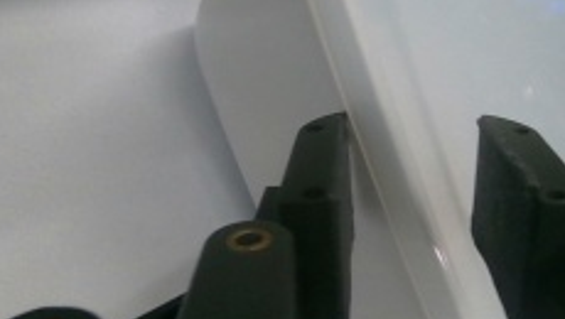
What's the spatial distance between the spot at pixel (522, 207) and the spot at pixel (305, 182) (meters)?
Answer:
0.032 m
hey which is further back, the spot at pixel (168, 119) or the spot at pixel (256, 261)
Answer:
the spot at pixel (168, 119)
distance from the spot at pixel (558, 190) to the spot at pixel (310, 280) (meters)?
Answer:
0.038 m
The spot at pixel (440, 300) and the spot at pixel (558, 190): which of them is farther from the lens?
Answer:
the spot at pixel (440, 300)
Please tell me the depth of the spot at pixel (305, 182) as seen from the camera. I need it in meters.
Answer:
0.079 m
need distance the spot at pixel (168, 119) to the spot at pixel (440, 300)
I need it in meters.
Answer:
0.086 m
